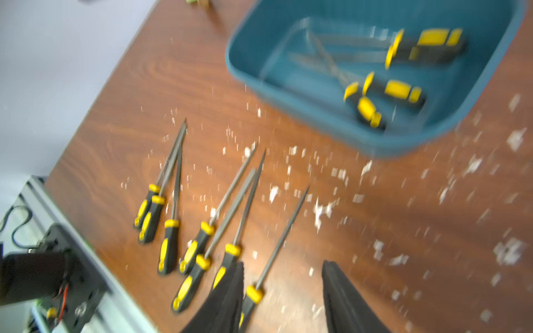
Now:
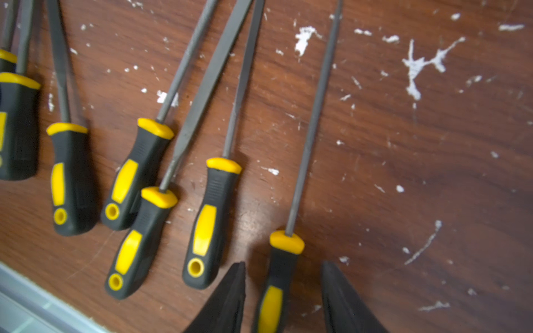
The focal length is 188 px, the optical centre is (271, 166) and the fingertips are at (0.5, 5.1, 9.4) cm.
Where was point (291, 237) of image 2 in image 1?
[257, 290]
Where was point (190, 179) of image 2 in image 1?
[217, 253]
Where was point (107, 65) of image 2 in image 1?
[193, 194]
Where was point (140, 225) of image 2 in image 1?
[193, 273]
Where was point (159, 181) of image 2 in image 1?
[205, 252]
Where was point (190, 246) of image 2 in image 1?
[211, 287]
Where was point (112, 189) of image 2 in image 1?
[184, 254]
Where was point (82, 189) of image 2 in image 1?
[172, 252]
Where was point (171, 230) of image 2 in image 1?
[205, 279]
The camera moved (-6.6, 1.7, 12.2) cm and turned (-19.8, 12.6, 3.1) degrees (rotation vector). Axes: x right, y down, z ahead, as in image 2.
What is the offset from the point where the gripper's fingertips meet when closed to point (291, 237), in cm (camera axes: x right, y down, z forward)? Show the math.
Match in image 1: (257, 290)
Lens distortion: small
Without the rotation = (257, 290) rotated by (19.8, -12.6, -3.1) degrees = (223, 215)
Shift in x = 223 - 291 = -68 px
Pixels from centre = 223 - 271 = -48 px
Depth = (focal length * move right - pixels from centre * move ahead) / shift = (188 * (-6.6) - (-48) * 12.2) / (-68) = (-1240.8 - (-585.6)) / (-68) = -655.2 / (-68) = 9.6 cm
Right of the camera ~ 1.0 cm
Down from the camera ~ 3.4 cm
Offset = (right, down, depth) - fingertips = (1.0, 3.4, 9.6) - (0.5, 5.1, 9.4) = (0.5, -1.7, 0.2) cm
Between the fingers? maybe
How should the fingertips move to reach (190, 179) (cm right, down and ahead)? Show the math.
Match in image 1: (217, 253)
Lens distortion: small
Without the rotation = (217, 253) rotated by (19.8, -12.6, -3.1) degrees = (179, 190)
Shift in x = 179 - 190 = -11 px
Pixels from centre = 179 - 271 = -92 px
Depth = (focal length * move right - pixels from centre * move ahead) / shift = (188 * (-6.6) - (-92) * 12.2) / (-11) = (-1240.8 - (-1122.4)) / (-11) = -118.4 / (-11) = 10.8 cm
Right of the camera = (x - centre x) * depth / focal length = (190 - 271) * 10.8 / 188 = -4.7 cm
Down from the camera = (y - centre y) * depth / focal length = (179 - 166) * 10.8 / 188 = 0.7 cm
Offset = (right, down, depth) - fingertips = (-4.7, 0.7, 10.8) - (0.5, 5.1, 9.4) = (-5.2, -4.4, 1.4) cm
Between the fingers? no
